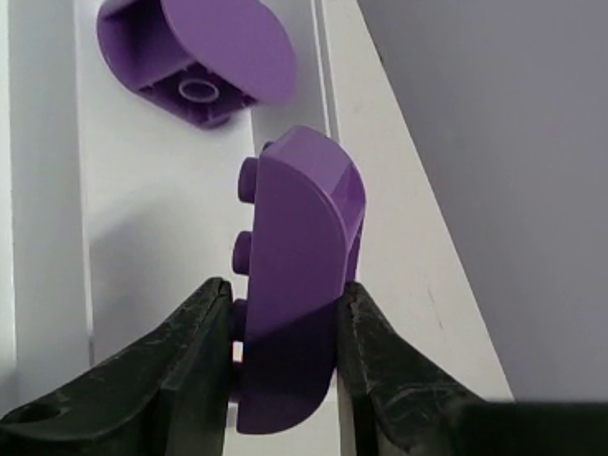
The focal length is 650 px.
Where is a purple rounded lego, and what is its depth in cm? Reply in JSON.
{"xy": [190, 42], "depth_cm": 19.4}
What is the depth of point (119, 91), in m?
0.21
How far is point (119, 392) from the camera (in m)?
0.08
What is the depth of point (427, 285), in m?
0.38
